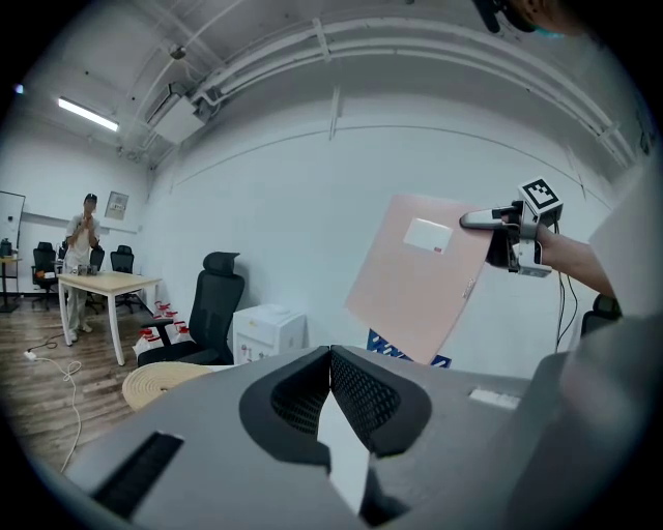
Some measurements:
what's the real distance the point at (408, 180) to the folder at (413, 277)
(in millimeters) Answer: Around 814mm.
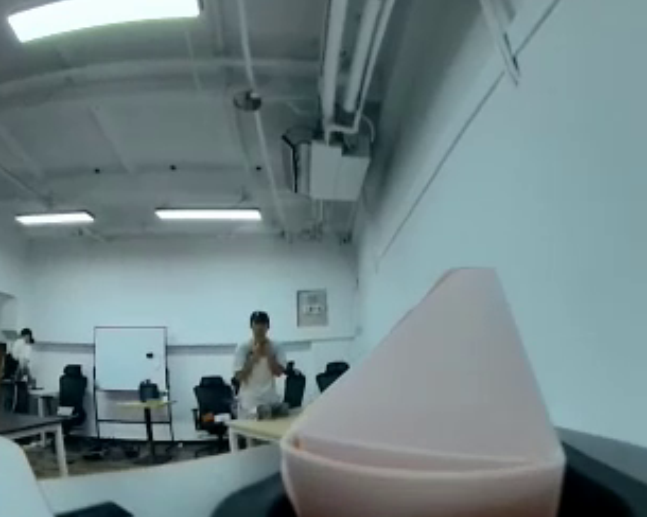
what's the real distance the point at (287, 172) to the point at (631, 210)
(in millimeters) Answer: Around 3118mm.
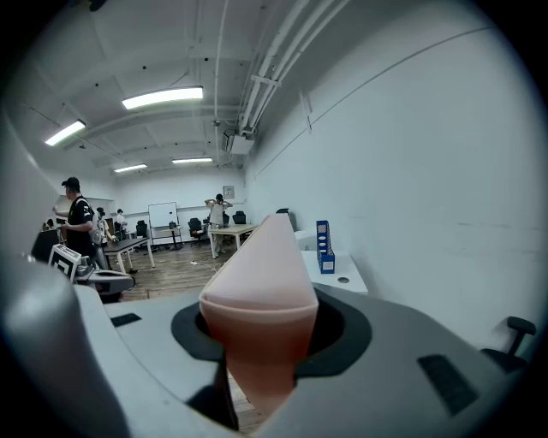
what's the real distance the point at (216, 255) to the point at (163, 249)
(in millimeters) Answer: Around 2660mm.
